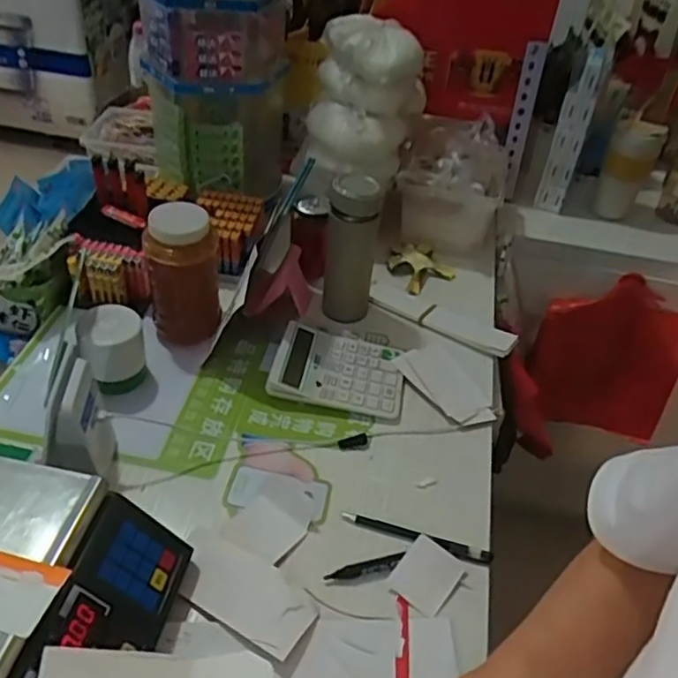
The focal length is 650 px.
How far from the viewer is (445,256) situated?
40.12 inches

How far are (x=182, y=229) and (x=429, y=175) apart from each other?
1.276ft

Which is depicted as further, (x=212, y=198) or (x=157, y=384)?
(x=212, y=198)

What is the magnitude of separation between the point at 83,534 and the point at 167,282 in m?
0.344

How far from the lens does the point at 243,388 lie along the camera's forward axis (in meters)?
0.802

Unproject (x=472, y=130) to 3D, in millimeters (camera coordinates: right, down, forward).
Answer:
(218, -341, 1067)

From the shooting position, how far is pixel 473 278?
1.008 metres

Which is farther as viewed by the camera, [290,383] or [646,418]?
[646,418]

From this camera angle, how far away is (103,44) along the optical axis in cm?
218.2

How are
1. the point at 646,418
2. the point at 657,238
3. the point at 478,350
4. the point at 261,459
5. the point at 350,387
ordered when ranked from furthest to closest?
the point at 646,418, the point at 657,238, the point at 478,350, the point at 350,387, the point at 261,459

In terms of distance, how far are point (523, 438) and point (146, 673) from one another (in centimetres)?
95.6

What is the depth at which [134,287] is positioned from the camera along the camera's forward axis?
0.878 meters

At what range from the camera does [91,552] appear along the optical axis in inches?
21.35

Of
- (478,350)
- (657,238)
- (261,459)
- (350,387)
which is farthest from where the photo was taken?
(657,238)

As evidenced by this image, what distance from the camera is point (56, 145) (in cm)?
245.9

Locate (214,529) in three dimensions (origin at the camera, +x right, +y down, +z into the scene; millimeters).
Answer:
(-125, 192, 661)

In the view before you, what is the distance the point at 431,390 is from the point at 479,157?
407mm

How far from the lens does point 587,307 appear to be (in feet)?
3.916

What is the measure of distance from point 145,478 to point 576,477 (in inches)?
42.35

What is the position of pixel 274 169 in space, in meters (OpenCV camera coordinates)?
(-0.110, -0.287, 1.105)

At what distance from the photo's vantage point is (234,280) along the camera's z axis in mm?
942

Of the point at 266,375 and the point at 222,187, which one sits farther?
the point at 222,187

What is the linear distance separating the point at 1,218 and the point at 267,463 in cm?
53.2
